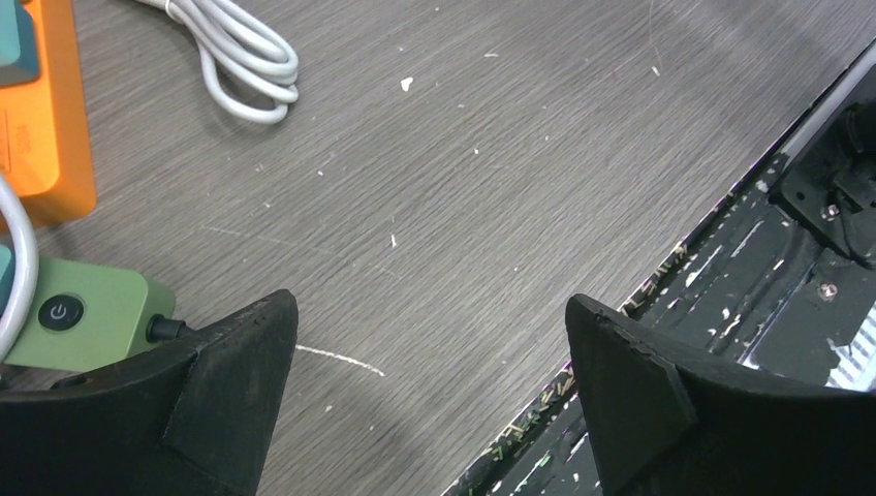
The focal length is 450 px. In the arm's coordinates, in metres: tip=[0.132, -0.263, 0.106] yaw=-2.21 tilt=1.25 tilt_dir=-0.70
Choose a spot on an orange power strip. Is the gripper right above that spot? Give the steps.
Orange power strip: pixel (47, 169)
Where the gripper would land: (401, 347)
Gap right in the picture ~ -0.167 m
Gap up in the picture ~ 0.069 m
Picture right, in the arm's axes = (cos(yaw), sin(yaw)) = (cos(-2.21), sin(-2.21)) = (-0.597, -0.803)
Picture up, in the arm's axes = (-sin(yaw), cos(yaw)) = (0.803, -0.597)
Move = gap right * picture right + gap up * picture up = -0.167 * (-0.597, -0.803) + 0.069 * (0.803, -0.597) = (0.155, 0.093) m
Target = tip + move = (0.132, -0.263) + (0.155, 0.093) = (0.287, -0.170) m
Length of the move = sqrt(0.155**2 + 0.093**2) = 0.181 m
Lined up (within 0.02 m)? 0.181 >= 0.02, so no
